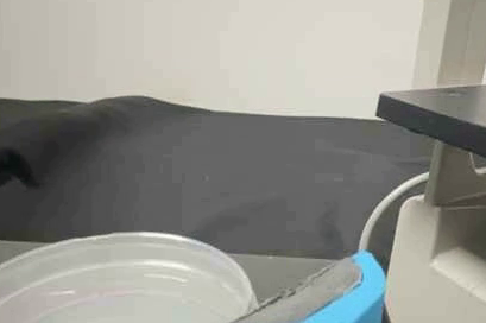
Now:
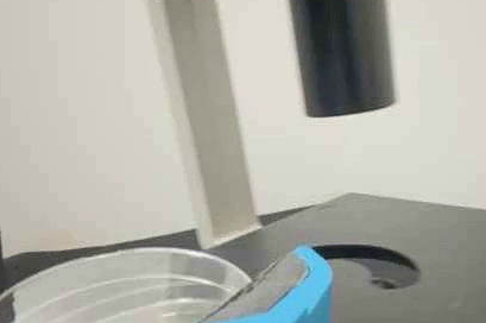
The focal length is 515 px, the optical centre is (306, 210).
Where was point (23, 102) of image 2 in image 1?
out of view
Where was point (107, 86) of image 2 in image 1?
out of view
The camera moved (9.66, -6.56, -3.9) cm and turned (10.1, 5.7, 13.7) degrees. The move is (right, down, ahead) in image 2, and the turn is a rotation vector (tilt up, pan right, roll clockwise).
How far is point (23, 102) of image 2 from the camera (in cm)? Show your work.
Match in image 1: out of view, so can't triangulate
Depth by eye: about 85.6 cm
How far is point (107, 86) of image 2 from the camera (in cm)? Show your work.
Match in image 1: out of view, so can't triangulate
Depth by eye: about 85.6 cm
